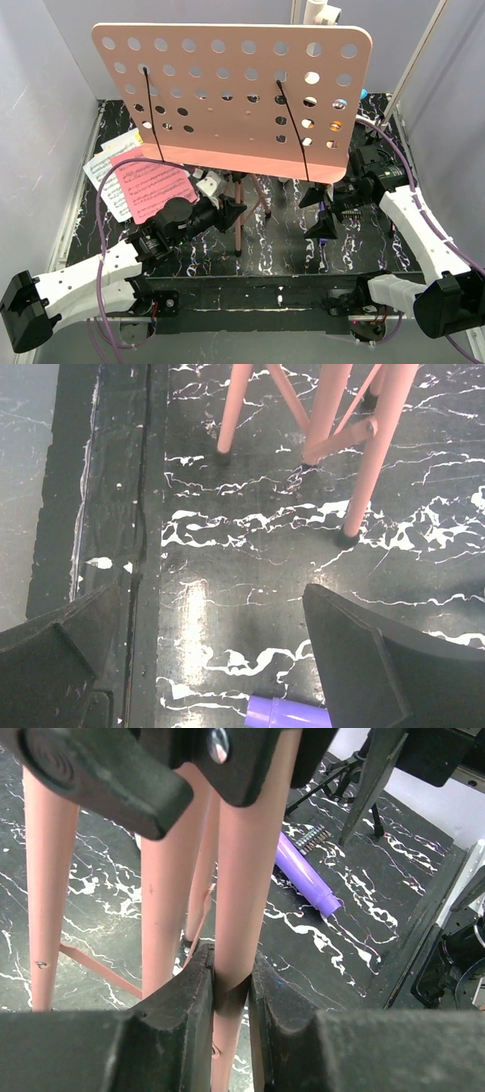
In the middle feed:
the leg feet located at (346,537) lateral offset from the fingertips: right: 13.3 cm
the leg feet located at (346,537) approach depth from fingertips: 13.4 cm
